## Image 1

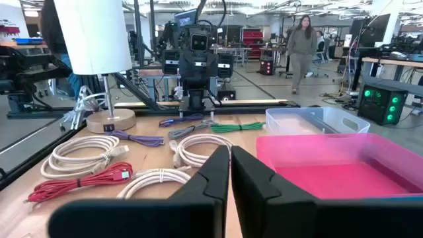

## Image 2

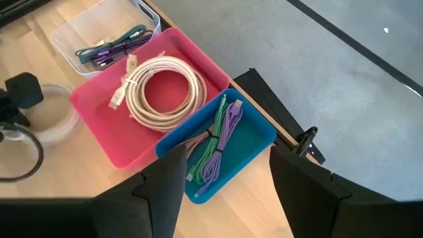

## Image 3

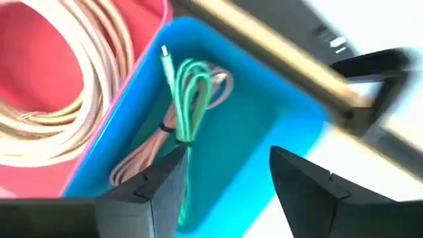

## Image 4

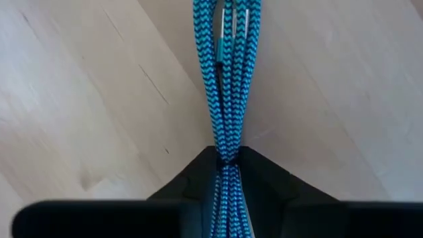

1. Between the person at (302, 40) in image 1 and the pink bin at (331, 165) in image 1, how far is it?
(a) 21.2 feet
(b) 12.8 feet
(b)
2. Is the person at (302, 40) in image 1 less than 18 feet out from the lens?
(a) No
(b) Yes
(b)
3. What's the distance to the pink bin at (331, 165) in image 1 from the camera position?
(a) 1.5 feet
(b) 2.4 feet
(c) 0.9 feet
(a)
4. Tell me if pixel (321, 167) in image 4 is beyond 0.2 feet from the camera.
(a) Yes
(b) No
(a)
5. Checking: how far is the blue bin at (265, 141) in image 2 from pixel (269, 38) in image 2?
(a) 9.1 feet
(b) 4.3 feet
(b)
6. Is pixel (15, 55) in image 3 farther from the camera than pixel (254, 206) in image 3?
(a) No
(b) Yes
(b)
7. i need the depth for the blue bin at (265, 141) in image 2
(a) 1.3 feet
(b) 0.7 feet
(a)
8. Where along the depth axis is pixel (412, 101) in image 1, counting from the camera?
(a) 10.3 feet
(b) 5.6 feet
(a)
